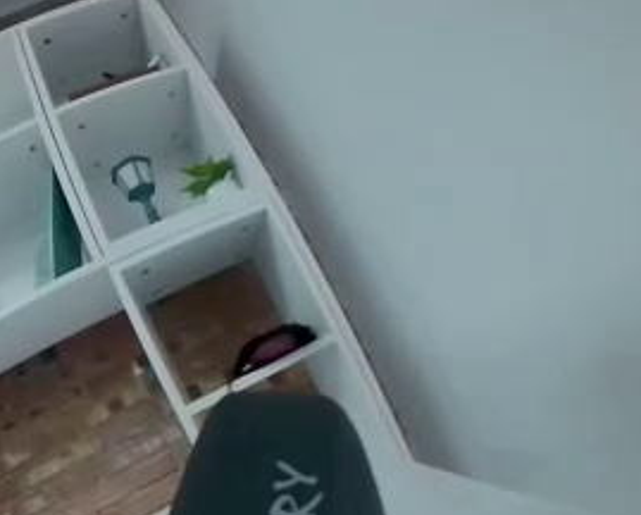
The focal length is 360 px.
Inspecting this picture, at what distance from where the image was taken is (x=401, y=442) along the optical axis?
0.53 metres

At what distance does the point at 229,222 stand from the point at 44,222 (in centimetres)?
31.7

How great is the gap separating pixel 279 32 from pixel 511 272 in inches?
24.77

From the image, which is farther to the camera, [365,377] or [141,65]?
[141,65]

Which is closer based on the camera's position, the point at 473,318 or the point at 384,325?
the point at 473,318

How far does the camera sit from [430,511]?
38.5 centimetres

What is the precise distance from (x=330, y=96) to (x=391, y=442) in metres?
0.62

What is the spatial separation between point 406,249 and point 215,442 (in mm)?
602

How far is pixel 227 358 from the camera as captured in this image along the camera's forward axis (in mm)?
795

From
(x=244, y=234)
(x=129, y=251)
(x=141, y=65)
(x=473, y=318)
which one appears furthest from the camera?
(x=141, y=65)

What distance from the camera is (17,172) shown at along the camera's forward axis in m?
0.58

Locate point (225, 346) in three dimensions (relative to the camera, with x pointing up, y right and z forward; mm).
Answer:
(-205, -222, 803)

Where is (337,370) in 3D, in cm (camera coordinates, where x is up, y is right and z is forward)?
(-19.4, 3.2, 60.5)

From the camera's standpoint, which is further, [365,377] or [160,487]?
[160,487]

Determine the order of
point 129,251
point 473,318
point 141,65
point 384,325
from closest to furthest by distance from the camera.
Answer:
1. point 129,251
2. point 473,318
3. point 384,325
4. point 141,65

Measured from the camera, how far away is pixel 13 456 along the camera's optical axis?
21.30 inches

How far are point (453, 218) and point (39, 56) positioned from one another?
952mm

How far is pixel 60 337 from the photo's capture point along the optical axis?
0.61m

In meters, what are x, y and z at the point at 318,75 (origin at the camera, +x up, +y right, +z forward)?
(0.347, 0.002, 0.689)

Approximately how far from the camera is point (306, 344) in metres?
0.54

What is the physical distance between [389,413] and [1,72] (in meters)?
1.10

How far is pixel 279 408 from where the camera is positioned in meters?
0.11

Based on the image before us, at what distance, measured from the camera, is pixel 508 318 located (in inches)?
20.19
